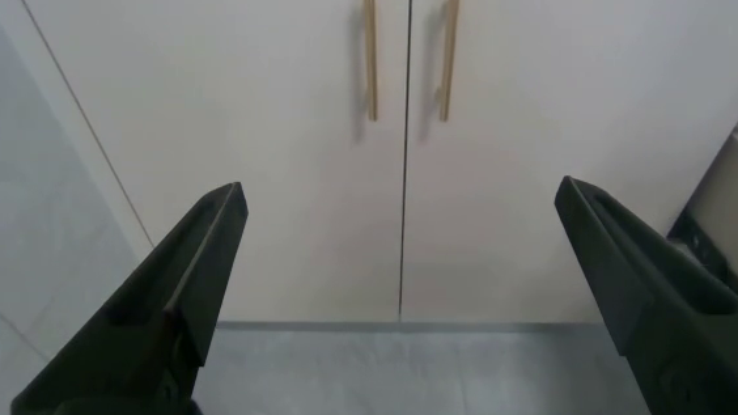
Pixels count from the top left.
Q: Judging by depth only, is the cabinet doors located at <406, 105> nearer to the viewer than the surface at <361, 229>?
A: yes
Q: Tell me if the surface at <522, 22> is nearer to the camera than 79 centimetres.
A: yes
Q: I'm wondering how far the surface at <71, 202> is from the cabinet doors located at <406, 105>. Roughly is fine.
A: About 44 centimetres.
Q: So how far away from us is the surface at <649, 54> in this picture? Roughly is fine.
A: That's 45 centimetres.
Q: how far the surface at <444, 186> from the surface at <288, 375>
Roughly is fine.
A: Straight line: 52 centimetres.
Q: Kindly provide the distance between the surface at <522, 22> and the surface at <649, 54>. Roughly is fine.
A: I get 15 centimetres.
